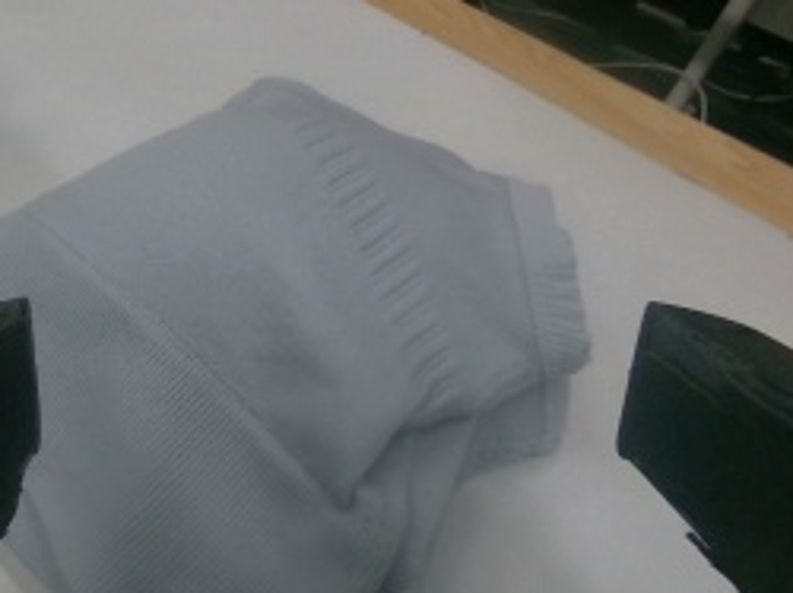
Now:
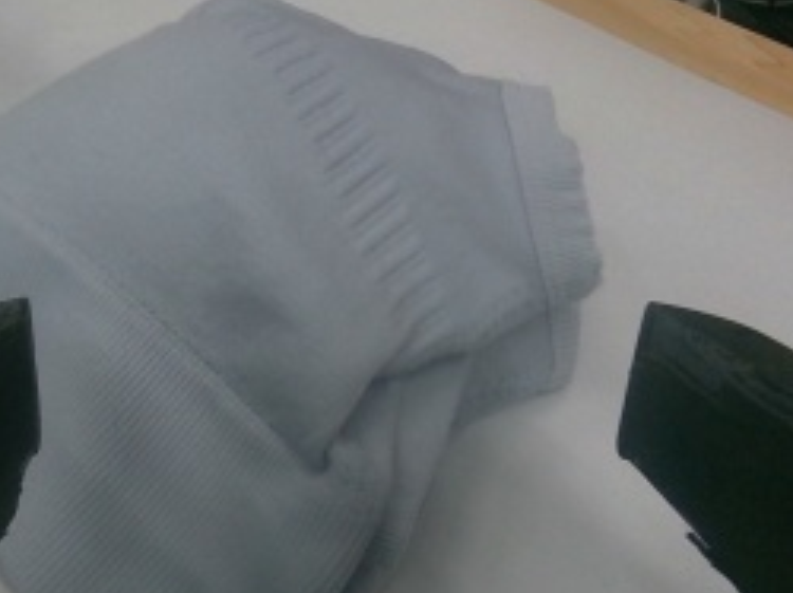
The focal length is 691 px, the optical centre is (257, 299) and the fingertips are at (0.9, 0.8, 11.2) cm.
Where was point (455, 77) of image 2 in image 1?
[469, 173]
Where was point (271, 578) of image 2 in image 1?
out of view
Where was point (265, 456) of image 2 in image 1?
[299, 494]
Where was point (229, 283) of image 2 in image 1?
[276, 343]
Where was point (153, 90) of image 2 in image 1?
[212, 171]
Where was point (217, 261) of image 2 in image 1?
[266, 323]
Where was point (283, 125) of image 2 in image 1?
[325, 209]
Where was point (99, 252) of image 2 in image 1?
[161, 308]
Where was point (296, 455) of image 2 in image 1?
[326, 494]
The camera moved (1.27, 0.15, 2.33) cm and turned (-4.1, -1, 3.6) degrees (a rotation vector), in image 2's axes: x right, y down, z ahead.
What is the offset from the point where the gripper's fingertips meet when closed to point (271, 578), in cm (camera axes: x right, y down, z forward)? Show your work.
Same point in image 1: out of view, so can't triangulate
Depth: about 12.4 cm
Right of the camera = (x - centre x) * depth / focal length = (271 - 257) * 12.4 / 691 = 0.3 cm
Down from the camera = (y - centre y) * depth / focal length = (578 - 299) * 12.4 / 691 = 5.0 cm
From the fingertips = (right, down, depth) - fingertips = (0.3, 5.0, 12.4) - (0.9, 0.8, 11.2) = (-0.6, 4.2, 1.2) cm
Between the fingers? no
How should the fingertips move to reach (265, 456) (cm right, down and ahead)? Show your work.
Same point in image 1: (299, 494)
Lens distortion: small
Without the rotation = (299, 494) rotated by (4.1, 1, -3.6) degrees = (321, 439)
Shift in x = 321 - 265 = 56 px
Pixels from centre = 321 - 257 = 64 px
Depth = (focal length * move right - pixels from centre * move ahead) / shift = (691 * 1.27 - 64 * 2.33) / 56 = (877.57 - 149.12) / 56 = 728.45 / 56 = 13.0 cm
Right of the camera = (x - centre x) * depth / focal length = (265 - 257) * 13.0 / 691 = 0.2 cm
Down from the camera = (y - centre y) * depth / focal length = (456 - 299) * 13.0 / 691 = 3.0 cm
From the fingertips = (right, down, depth) - fingertips = (0.2, 3.0, 13.0) - (0.9, 0.8, 11.2) = (-0.7, 2.2, 1.8) cm
Between the fingers? no
